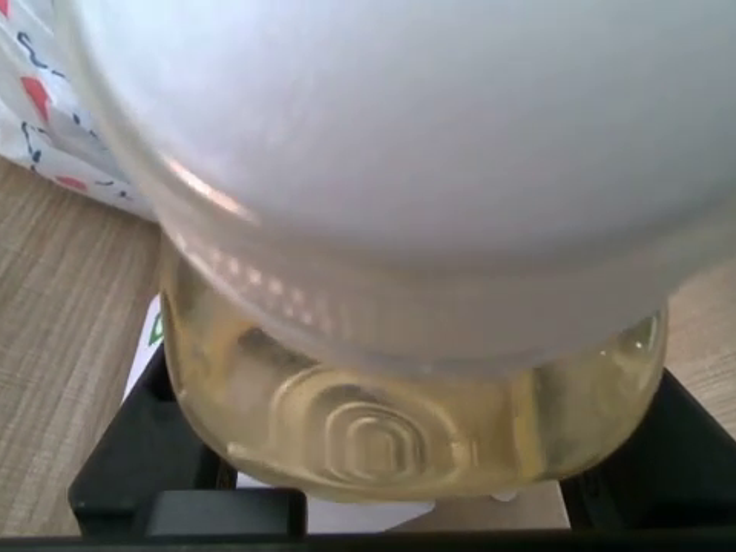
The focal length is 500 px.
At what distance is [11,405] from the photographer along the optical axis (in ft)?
0.521

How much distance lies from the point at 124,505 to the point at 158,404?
0.052 ft

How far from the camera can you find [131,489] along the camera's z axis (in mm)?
66

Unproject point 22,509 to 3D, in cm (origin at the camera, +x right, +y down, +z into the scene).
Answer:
(-10.6, 7.2, 14.7)

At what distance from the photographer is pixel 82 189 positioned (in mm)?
214

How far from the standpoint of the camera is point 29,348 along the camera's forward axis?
172 mm

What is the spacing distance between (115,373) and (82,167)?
0.091 meters

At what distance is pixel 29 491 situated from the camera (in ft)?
0.494

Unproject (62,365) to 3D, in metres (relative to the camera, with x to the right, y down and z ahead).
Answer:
(-0.112, 0.033, 0.176)

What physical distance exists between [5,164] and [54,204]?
24 millimetres

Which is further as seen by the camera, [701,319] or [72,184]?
[701,319]

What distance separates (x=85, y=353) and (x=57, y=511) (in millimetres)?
56

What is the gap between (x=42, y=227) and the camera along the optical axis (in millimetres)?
197

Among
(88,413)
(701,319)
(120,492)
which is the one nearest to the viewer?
(120,492)

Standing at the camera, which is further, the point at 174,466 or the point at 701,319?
the point at 701,319

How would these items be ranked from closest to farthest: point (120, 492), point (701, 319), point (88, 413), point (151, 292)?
point (120, 492) < point (88, 413) < point (151, 292) < point (701, 319)

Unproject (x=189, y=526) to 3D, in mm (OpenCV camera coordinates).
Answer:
(-23, 32, 63)

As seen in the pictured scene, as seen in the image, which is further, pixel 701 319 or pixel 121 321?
pixel 701 319

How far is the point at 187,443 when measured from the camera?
2.83 inches

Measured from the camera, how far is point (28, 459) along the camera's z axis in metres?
0.155

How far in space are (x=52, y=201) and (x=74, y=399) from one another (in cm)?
8.9

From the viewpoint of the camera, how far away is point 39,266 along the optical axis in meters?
0.188

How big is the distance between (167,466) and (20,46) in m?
0.214
